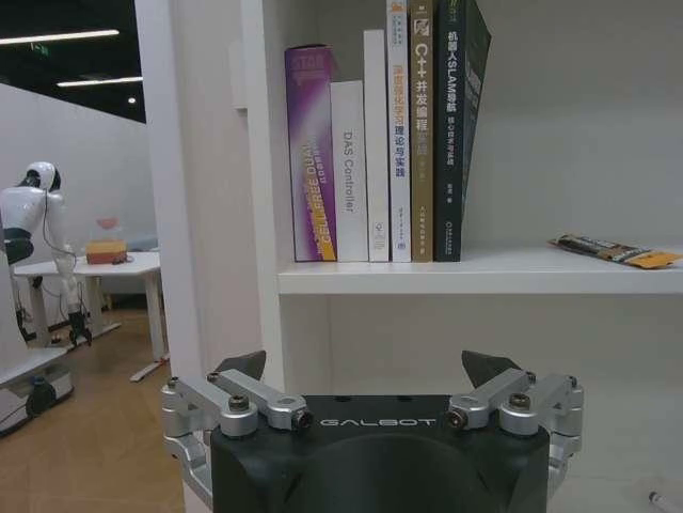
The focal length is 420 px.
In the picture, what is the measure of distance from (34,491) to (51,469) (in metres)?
0.131

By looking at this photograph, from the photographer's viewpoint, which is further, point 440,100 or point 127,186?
point 127,186

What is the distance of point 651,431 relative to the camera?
0.574 meters

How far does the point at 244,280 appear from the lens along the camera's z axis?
24.75 inches

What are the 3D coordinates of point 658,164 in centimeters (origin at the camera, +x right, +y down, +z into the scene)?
(39.8, -12.5, 52.0)

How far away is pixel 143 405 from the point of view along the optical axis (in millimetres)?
2353

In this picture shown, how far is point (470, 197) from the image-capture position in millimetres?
560

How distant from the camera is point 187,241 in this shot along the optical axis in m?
0.621

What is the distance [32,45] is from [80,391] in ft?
16.788

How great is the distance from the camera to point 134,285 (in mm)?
4329

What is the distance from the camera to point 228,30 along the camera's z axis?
1.883 feet

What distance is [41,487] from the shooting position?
1724 millimetres

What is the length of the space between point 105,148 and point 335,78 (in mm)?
4634

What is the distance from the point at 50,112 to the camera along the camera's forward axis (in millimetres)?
3649

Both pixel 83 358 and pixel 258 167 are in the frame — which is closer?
pixel 258 167

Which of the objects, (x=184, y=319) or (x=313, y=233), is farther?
(x=184, y=319)

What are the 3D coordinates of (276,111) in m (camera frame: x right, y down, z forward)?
(-0.057, -0.133, 0.366)

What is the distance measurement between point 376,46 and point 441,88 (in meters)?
0.069

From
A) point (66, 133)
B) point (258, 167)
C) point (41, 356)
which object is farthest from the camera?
point (66, 133)

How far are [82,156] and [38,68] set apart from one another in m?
2.515

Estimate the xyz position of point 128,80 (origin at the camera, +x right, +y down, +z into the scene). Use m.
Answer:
(-2.730, -2.343, 5.315)

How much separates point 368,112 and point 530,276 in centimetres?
20.1

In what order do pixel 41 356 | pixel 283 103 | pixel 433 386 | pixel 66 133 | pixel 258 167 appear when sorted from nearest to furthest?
1. pixel 258 167
2. pixel 283 103
3. pixel 433 386
4. pixel 41 356
5. pixel 66 133
